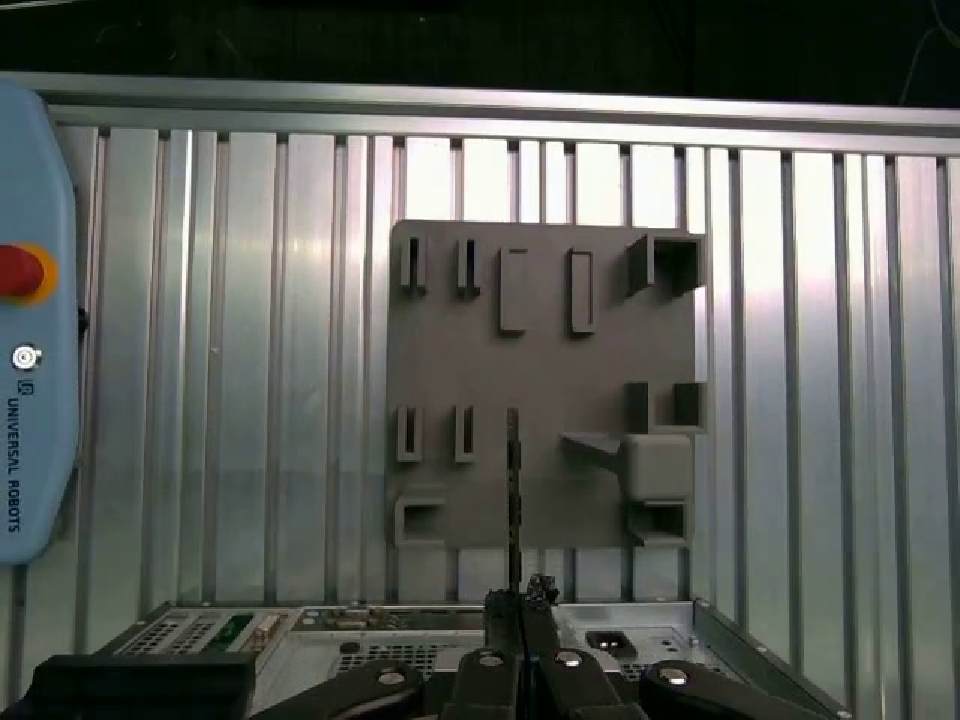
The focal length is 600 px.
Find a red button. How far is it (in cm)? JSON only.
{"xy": [21, 270], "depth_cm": 33.6}
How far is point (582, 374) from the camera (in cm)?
40.1
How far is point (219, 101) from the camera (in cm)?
40.3
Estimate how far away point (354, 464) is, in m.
0.395
